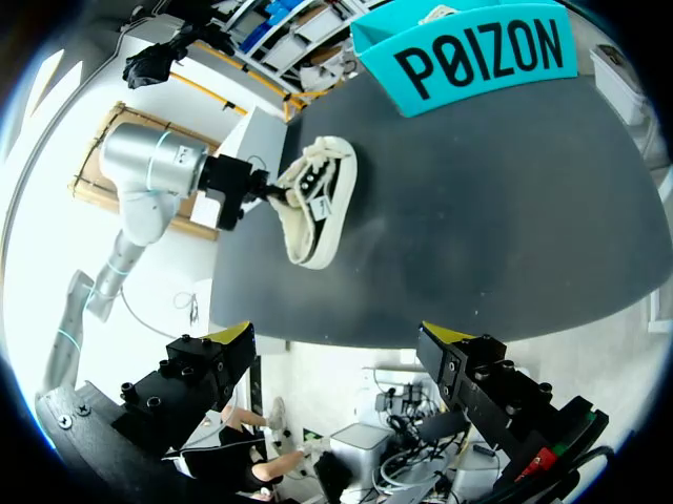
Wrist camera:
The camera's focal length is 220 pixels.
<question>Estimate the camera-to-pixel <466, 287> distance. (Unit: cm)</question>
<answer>22.4 cm</answer>
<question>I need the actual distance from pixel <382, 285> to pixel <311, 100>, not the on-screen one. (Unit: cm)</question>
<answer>245.9 cm</answer>
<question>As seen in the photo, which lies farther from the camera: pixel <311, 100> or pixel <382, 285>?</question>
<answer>pixel <311, 100></answer>
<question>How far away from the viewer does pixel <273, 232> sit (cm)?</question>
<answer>52.0 cm</answer>
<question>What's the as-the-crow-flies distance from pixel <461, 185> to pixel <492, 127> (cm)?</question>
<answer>11.7 cm</answer>
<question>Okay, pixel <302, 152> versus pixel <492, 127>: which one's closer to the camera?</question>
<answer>pixel <492, 127></answer>
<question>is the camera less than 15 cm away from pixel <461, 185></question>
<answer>no</answer>
